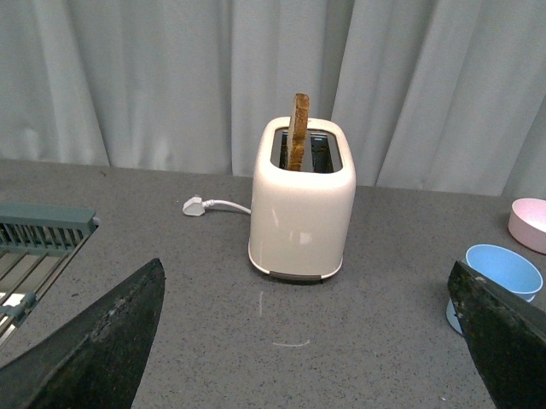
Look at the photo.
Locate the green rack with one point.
(38, 247)
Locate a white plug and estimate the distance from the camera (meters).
(197, 205), 0.59 m
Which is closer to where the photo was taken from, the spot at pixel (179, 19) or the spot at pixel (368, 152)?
spot at pixel (179, 19)
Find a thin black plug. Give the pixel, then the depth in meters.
Not in the image
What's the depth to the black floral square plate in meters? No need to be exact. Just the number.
Black floral square plate not visible
